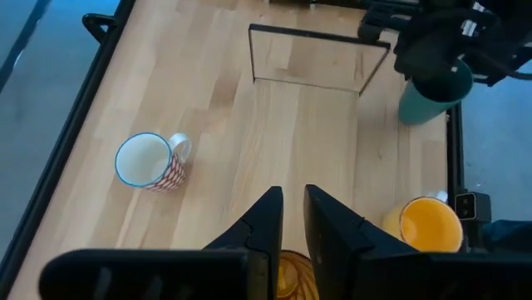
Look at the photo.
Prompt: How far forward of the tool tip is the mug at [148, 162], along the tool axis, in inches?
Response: 12.0 inches or so.

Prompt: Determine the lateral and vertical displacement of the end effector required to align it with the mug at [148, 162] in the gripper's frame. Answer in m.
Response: It's 0.205 metres to the left and 0.108 metres down in the gripper's frame.

